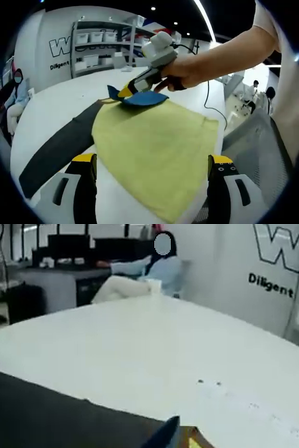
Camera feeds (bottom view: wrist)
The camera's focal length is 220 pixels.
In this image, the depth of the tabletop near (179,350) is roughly 470 millimeters.
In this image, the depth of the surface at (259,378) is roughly 415 millimeters.
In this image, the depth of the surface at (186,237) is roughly 2301 millimeters.
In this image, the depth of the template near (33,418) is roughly 225 millimeters.
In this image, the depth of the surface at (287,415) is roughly 312 millimeters.
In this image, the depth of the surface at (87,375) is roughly 333 millimeters.
